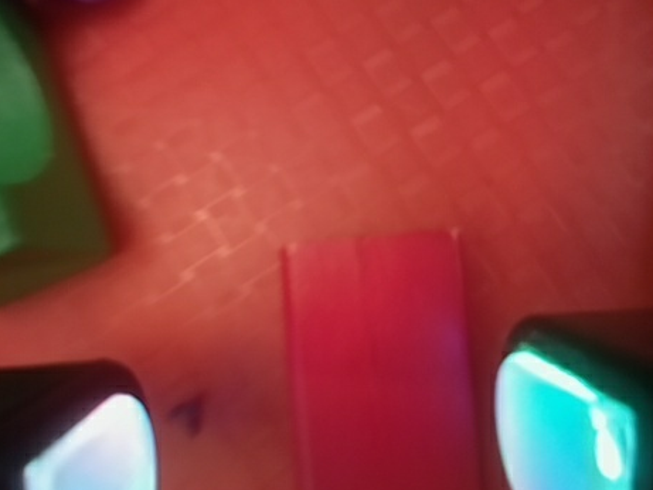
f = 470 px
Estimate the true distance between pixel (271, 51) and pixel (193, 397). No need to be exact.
3 inches
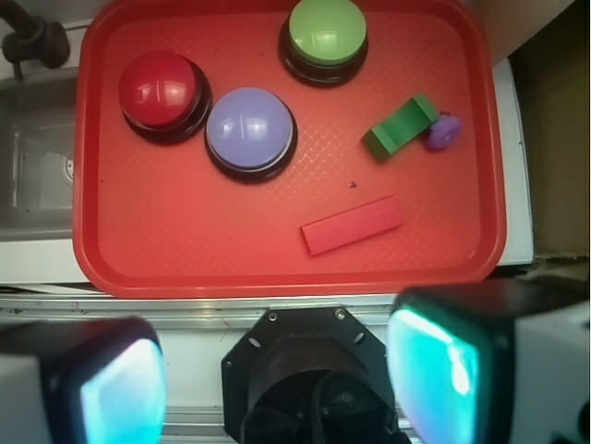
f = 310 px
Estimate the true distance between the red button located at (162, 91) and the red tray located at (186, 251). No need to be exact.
6 inches
